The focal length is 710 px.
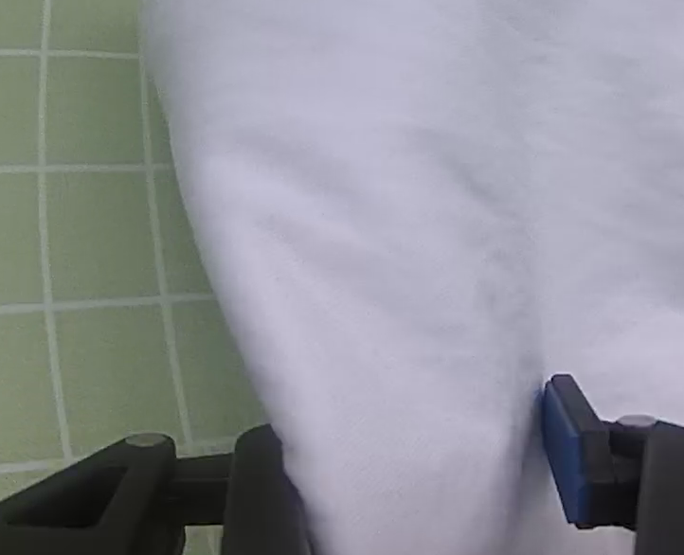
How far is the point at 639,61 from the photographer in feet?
0.517

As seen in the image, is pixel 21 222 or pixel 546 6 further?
pixel 21 222

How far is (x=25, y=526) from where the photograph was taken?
80mm

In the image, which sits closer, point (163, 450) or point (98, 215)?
point (163, 450)

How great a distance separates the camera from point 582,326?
143 mm

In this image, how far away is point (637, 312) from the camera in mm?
149

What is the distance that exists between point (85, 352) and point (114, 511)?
130 mm

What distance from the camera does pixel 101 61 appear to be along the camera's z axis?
23.5 cm

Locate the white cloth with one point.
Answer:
(472, 125)

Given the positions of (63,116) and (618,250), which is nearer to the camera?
(618,250)

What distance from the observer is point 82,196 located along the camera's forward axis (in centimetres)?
21.6

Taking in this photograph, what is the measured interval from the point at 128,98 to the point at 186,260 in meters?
0.062

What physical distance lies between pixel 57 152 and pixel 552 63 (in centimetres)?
15.6

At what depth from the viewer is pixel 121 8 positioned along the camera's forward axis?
245mm

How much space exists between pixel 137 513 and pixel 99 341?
0.438ft

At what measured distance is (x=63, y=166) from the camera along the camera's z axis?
216mm

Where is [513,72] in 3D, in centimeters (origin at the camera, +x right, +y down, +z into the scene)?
(3.6, -4.4, 14.6)

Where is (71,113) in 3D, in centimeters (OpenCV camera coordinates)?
(-9.3, -5.3, 22.4)
